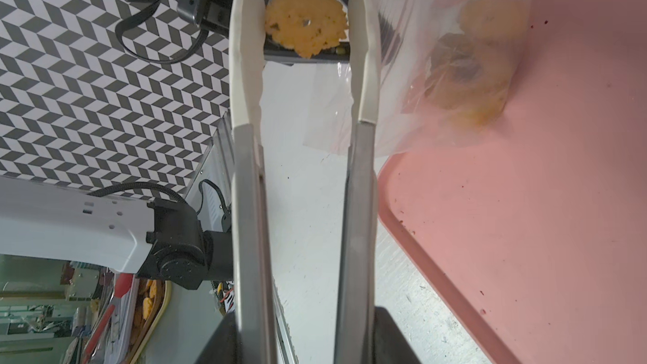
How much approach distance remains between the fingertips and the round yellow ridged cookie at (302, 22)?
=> 112 millimetres
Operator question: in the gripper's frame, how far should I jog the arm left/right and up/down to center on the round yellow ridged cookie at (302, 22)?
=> right by 5 millimetres, then up by 74 millimetres
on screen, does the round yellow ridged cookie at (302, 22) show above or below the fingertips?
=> above
